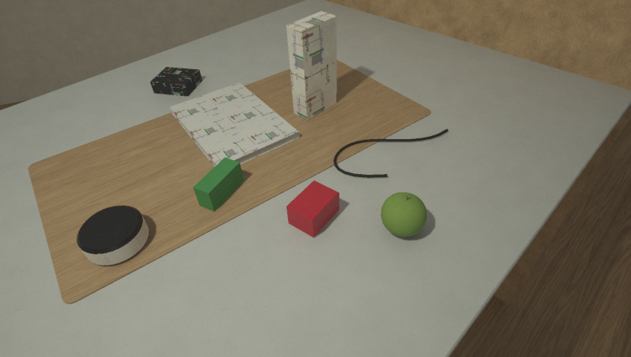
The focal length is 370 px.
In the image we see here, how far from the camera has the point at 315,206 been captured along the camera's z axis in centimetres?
52.0

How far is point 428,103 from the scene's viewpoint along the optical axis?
2.539 ft

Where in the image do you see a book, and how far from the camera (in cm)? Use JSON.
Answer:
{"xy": [233, 124], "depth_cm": 71.2}

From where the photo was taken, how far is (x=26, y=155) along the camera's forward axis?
69.3cm

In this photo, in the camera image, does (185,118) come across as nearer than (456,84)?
Yes

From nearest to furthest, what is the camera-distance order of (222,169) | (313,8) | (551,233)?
(222,169) → (551,233) → (313,8)

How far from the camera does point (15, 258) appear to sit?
0.520 metres

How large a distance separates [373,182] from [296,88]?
243 mm

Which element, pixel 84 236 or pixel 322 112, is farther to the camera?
pixel 322 112

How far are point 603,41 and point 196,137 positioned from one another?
85.2 cm

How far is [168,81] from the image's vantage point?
82.1 centimetres

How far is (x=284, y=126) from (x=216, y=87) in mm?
252

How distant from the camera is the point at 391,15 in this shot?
3.648 feet

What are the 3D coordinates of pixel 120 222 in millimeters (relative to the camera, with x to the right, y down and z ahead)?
(-269, 61, 513)

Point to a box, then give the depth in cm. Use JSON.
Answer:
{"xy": [176, 81], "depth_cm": 82.0}

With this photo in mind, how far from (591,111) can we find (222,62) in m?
0.823

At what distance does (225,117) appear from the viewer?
2.394 feet

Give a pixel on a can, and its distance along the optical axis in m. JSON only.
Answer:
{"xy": [113, 235], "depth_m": 0.497}

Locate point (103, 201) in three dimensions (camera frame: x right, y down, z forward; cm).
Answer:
(-33.9, 3.6, 59.4)

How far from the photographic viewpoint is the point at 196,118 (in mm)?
731
